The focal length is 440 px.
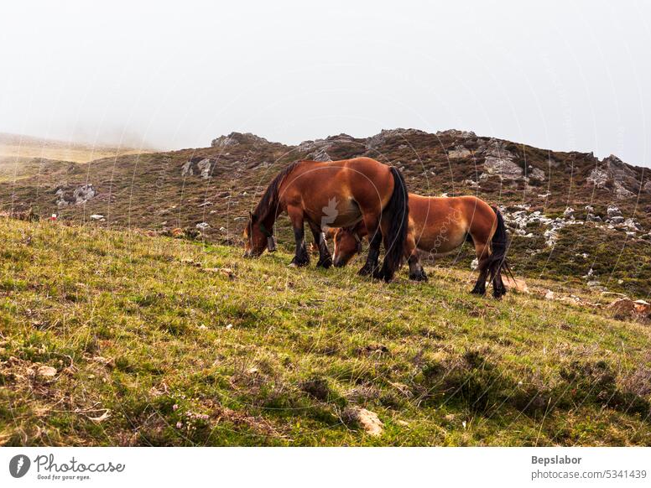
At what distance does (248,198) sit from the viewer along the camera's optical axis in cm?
3926

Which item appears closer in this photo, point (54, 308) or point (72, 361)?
point (72, 361)

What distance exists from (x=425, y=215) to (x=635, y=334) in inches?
269

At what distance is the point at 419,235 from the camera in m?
13.9

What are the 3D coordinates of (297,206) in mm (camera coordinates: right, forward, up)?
(-782, 12270, 1043)

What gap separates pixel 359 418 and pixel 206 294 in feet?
11.3

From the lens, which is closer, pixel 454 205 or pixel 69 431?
pixel 69 431

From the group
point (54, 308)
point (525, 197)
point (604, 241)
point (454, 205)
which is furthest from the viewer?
point (525, 197)

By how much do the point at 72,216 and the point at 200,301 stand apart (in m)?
34.5

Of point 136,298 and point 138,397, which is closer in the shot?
point 138,397

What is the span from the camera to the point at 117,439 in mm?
3330

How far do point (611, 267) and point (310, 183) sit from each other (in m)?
24.6

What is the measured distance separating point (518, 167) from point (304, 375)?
152ft

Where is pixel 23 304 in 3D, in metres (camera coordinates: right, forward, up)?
(-3.42, 4.99, -0.69)

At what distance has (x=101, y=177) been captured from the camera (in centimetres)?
5184

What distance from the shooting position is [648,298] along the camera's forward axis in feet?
77.6

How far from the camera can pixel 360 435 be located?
13.4 feet

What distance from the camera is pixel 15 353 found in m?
3.88

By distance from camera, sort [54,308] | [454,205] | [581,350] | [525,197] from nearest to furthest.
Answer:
[54,308]
[581,350]
[454,205]
[525,197]

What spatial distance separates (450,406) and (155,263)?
6151mm

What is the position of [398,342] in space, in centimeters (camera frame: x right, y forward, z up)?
(108, 653, -146)

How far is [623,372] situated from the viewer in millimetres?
7245

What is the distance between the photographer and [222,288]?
7444 mm
